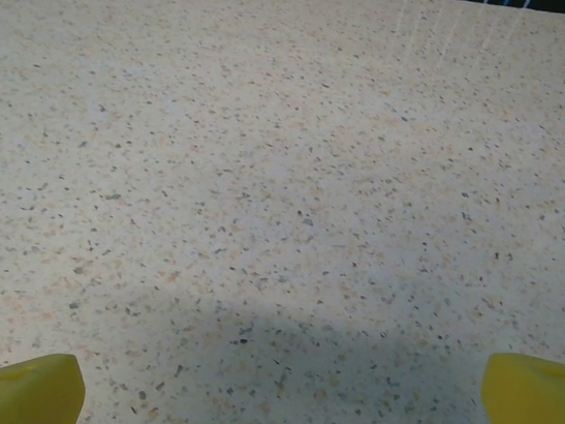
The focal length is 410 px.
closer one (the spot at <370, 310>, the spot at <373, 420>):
The spot at <373, 420>
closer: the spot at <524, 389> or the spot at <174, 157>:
The spot at <524, 389>
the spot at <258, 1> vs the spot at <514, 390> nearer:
The spot at <514, 390>
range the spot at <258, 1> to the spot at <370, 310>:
29 cm
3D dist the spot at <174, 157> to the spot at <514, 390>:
19 cm
